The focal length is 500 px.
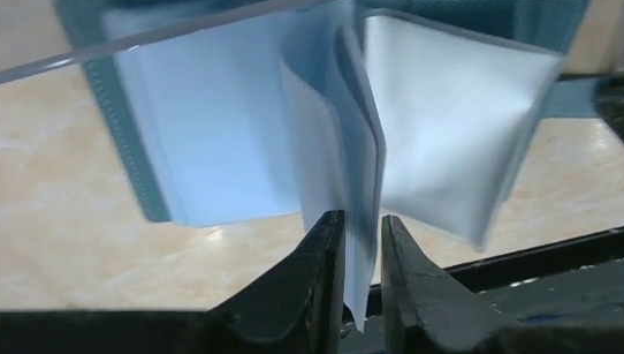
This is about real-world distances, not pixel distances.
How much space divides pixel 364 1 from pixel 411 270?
0.286 feet

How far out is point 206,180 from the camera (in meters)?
0.20

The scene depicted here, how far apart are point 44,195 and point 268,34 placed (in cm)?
11.5

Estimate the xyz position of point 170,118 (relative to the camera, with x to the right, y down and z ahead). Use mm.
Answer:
(-49, -21, 178)

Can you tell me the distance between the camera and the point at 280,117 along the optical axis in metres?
0.18

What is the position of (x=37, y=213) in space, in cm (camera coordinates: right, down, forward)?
(-11.0, 1.5, 21.2)

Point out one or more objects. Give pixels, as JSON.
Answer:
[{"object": "clear plastic box", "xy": [152, 44]}]

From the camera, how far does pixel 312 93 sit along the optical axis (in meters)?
0.15

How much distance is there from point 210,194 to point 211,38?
0.07 metres

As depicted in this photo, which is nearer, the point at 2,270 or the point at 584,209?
the point at 2,270

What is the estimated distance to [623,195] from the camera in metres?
0.25

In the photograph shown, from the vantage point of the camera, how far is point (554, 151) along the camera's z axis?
0.22 meters

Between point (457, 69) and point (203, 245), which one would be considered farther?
point (203, 245)

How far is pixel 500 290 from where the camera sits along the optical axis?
0.32 meters

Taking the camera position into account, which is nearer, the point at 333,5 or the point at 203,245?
the point at 333,5

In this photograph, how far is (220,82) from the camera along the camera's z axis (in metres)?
0.17

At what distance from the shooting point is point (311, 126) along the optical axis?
153 millimetres

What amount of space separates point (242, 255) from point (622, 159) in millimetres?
193
